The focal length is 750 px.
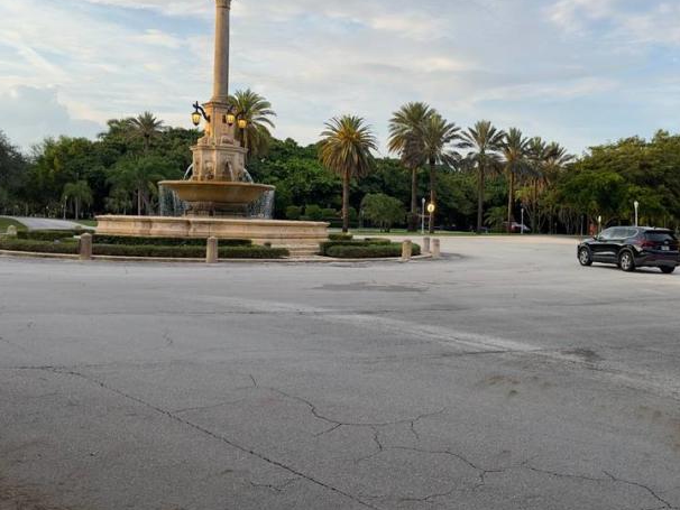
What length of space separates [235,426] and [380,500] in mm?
1669

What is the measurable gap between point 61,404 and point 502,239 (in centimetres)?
5392

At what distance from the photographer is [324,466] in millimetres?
4759

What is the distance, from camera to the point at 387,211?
7653 centimetres

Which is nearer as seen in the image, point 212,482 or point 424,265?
point 212,482

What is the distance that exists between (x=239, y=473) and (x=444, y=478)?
1.23 meters

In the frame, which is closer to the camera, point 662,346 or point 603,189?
point 662,346

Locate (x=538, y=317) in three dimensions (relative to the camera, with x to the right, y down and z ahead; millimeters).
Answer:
(3166, 999, 11836)

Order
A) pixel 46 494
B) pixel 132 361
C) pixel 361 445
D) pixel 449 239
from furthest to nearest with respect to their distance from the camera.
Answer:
pixel 449 239
pixel 132 361
pixel 361 445
pixel 46 494

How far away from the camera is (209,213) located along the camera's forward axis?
3404 cm

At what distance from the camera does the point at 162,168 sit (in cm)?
7976

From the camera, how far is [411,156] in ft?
242

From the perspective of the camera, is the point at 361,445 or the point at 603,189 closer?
the point at 361,445

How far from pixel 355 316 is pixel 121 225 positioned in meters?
21.5

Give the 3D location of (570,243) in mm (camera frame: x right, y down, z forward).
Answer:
(16043, -776, 51038)

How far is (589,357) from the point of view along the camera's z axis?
8.49 meters

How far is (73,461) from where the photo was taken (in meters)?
4.88

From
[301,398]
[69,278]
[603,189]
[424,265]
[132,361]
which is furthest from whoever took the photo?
[603,189]

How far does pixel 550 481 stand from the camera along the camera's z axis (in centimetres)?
452

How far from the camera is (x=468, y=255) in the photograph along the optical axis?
33815mm

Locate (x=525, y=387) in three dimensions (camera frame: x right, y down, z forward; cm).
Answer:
(172, 122, 690)

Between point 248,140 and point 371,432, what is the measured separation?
64.9m

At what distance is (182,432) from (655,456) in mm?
3258
